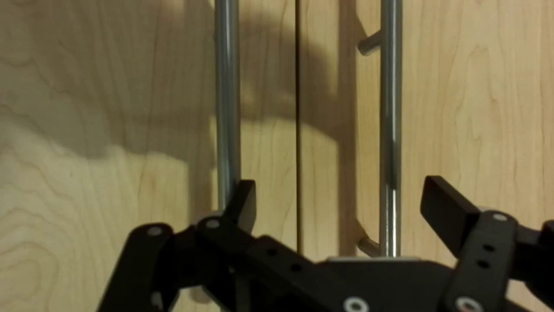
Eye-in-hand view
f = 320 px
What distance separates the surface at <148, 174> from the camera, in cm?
17.5 cm.
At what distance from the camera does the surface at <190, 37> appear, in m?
0.178 m.
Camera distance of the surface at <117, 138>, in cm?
17.0 cm.
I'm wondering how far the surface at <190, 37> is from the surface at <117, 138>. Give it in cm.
6.8 cm.
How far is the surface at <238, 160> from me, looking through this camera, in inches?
6.2 in.
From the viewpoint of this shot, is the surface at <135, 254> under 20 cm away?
Yes.
